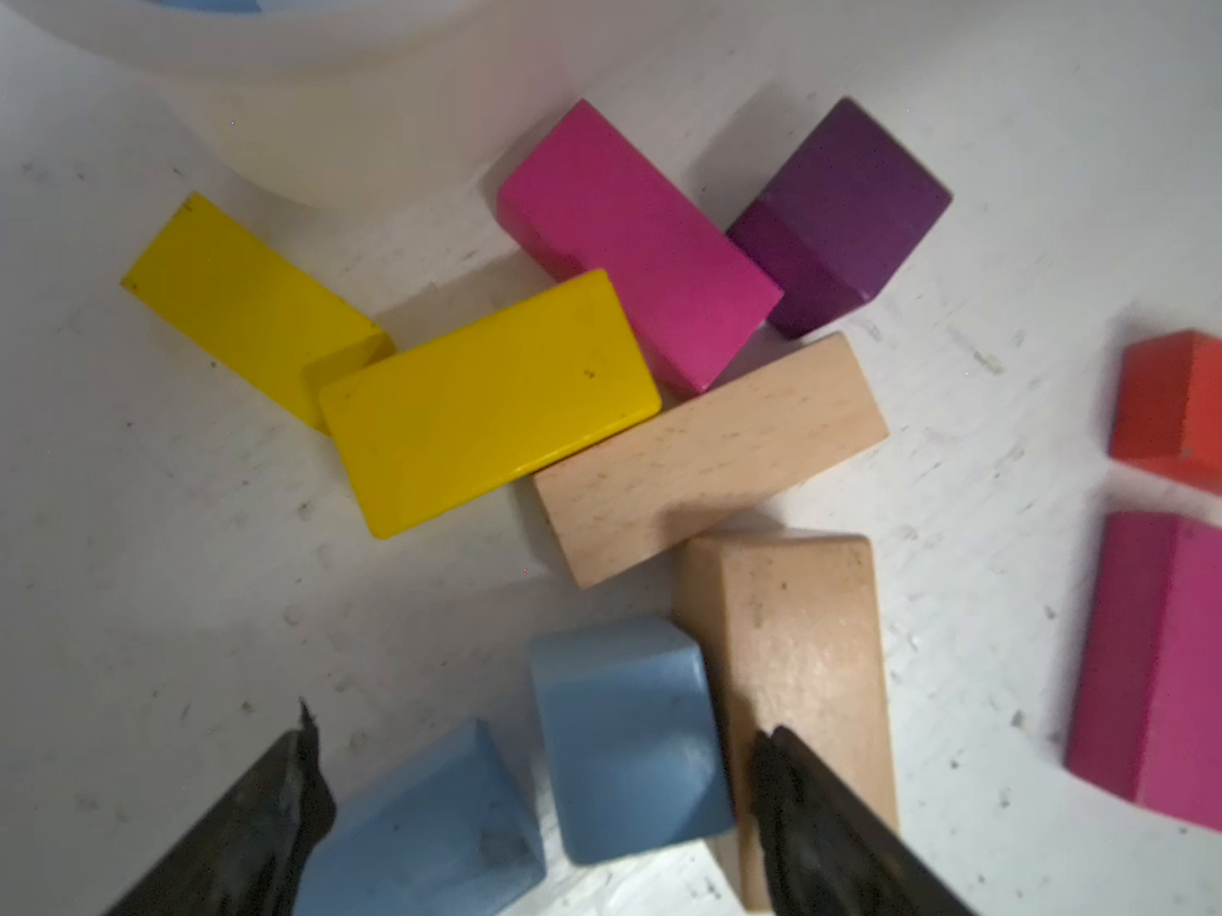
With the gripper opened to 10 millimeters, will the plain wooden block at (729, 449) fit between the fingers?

nope

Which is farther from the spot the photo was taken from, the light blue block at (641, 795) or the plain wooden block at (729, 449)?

The plain wooden block.

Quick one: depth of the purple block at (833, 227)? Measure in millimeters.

It's 108 millimeters away.

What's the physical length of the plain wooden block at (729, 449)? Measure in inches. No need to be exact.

3 inches, roughly.

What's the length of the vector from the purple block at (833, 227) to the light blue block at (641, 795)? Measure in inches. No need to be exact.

roughly 4 inches

